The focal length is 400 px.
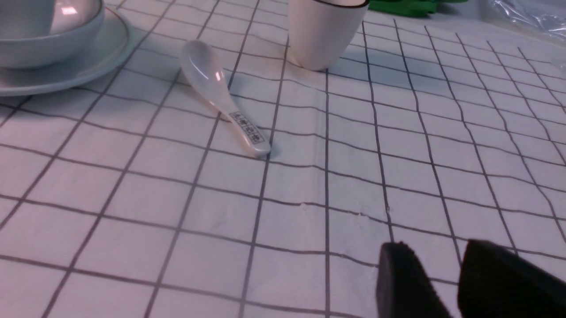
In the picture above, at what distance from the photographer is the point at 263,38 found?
18.21 inches

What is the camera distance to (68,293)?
21.3 centimetres

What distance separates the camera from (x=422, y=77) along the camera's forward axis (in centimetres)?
46.8

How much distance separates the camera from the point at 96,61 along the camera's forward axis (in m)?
0.348

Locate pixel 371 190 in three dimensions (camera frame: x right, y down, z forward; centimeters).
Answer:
(6.3, 1.9, 31.6)

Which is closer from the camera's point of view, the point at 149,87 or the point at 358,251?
the point at 358,251

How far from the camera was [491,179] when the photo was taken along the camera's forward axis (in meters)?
0.355

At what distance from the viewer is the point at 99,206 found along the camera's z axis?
0.257m

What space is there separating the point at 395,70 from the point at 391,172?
0.179m

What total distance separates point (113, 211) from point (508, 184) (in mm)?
319

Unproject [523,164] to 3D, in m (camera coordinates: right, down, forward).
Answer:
(0.220, -0.001, 0.381)

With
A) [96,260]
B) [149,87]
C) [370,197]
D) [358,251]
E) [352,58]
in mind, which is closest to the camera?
[96,260]

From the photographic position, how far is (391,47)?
20.09 inches

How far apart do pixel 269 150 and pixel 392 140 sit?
0.400ft

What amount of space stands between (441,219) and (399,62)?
245 mm

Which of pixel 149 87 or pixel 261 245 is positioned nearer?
pixel 261 245

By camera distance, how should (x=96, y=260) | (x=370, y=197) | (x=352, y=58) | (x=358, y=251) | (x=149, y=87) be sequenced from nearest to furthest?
(x=96, y=260), (x=358, y=251), (x=370, y=197), (x=149, y=87), (x=352, y=58)

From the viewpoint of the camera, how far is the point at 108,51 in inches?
14.28

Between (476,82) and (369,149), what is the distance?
220 mm

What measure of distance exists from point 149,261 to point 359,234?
0.139 meters

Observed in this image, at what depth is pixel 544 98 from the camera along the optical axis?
49.1cm

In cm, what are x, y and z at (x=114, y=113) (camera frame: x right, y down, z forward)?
(-14.1, -4.2, 32.1)

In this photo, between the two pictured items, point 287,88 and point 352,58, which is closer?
point 287,88
